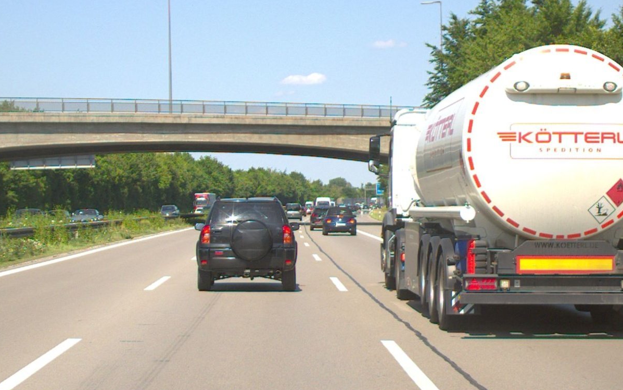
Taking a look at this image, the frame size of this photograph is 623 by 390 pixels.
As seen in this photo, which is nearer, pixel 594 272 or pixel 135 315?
pixel 594 272

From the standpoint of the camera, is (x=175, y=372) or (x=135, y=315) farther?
(x=135, y=315)

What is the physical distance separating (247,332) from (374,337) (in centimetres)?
148

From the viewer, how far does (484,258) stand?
65.8ft

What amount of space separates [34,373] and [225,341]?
12.8 ft

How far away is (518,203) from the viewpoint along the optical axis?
19914mm

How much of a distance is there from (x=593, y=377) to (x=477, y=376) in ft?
3.38

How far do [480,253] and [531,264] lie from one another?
0.92m

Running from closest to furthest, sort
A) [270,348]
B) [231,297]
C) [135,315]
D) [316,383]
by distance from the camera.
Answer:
[316,383], [270,348], [135,315], [231,297]

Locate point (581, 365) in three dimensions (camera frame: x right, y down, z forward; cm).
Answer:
(261, 163, 1723)

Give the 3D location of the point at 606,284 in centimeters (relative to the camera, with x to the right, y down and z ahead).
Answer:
(322, 97, 1950)

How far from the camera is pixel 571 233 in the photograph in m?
19.8

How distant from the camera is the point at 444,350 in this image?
1882 cm

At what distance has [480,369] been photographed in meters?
16.6

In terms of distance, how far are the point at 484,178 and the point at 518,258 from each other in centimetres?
109

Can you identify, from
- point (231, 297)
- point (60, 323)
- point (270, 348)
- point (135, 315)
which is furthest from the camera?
point (231, 297)

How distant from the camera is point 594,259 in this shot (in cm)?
1936

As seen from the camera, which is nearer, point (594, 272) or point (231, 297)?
point (594, 272)

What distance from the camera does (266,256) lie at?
97.4 feet

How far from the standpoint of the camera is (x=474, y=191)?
71.7ft

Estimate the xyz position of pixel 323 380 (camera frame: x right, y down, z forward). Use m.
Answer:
(0.11, 1.58, 15.33)

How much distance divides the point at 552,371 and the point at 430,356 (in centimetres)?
178

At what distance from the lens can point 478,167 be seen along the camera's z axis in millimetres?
20892
